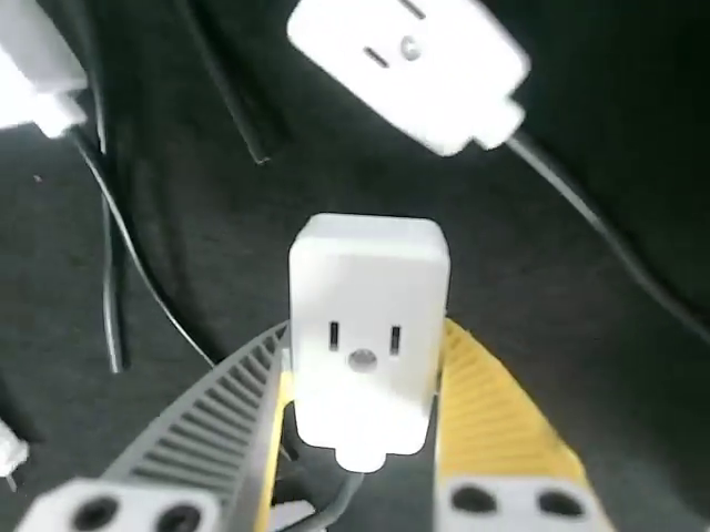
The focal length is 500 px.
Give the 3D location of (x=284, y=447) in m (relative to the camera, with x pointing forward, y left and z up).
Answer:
(0.215, 0.030, -0.077)

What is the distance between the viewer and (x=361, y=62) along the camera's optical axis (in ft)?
0.440

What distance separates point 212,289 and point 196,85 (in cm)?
7.3

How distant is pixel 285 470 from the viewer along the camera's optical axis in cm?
22.1

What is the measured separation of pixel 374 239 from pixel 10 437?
219 mm

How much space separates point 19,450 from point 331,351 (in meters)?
0.202

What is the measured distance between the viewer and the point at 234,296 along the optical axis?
19.0cm

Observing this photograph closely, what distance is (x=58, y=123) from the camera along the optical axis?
0.511 ft

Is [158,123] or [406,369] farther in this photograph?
[158,123]

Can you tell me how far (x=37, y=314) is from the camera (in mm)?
212

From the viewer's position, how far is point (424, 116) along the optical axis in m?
0.138

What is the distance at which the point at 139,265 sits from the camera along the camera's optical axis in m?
0.190

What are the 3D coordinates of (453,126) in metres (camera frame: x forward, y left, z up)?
(0.137, -0.027, 0.039)

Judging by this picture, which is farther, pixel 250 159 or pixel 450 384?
pixel 250 159

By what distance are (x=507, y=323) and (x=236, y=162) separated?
0.107m

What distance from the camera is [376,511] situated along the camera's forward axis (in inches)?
8.49

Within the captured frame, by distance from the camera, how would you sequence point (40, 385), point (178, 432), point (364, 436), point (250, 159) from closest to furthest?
point (178, 432)
point (364, 436)
point (250, 159)
point (40, 385)
